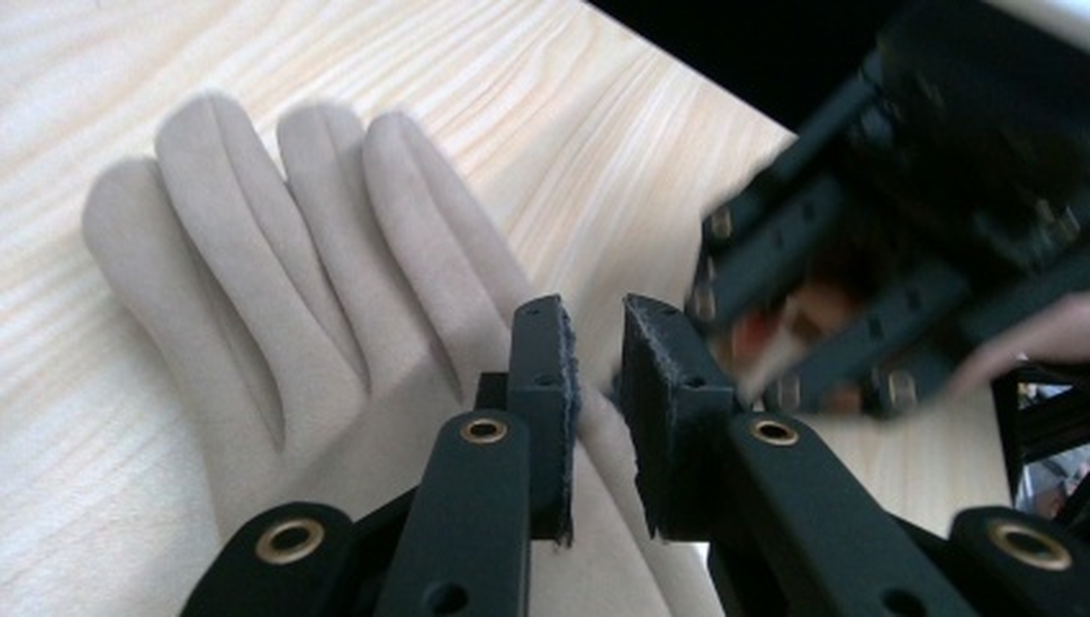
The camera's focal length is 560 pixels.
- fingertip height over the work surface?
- I'd estimate 2.4 in.
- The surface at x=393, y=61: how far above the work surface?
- It's 0.0 in up.
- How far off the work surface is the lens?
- The camera is at 5.8 in.
